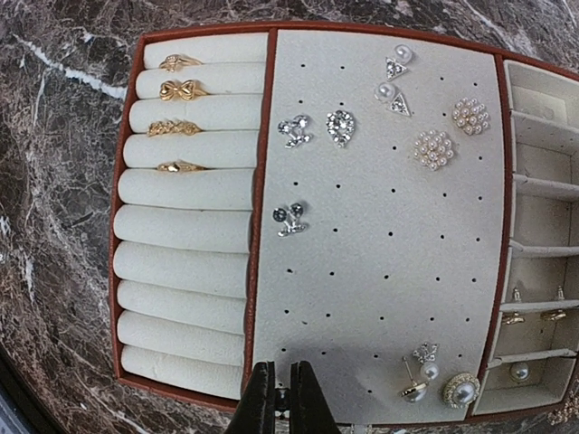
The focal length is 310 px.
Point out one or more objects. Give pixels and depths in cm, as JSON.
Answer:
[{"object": "slotted tray", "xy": [380, 271], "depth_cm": 9.8}]

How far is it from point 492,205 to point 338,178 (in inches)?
2.26

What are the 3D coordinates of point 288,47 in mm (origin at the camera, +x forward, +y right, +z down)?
(103, 3, -63)

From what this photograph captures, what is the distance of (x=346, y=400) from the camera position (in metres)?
0.099

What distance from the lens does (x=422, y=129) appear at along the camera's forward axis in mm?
96

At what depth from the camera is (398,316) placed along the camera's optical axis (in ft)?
0.319

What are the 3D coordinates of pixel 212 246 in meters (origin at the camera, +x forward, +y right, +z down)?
(0.107, -0.024, 0.010)

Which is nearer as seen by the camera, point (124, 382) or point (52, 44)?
point (124, 382)

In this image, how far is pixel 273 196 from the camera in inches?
4.06

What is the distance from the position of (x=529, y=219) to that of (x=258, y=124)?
12.2 centimetres

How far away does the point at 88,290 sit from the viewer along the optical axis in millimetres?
140

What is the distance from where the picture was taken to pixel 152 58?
0.112 meters

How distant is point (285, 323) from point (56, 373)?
16.6 centimetres

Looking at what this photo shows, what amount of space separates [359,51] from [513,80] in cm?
7.5

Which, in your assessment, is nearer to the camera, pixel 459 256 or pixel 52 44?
pixel 459 256

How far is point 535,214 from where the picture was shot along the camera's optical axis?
0.106m

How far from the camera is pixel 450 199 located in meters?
0.095
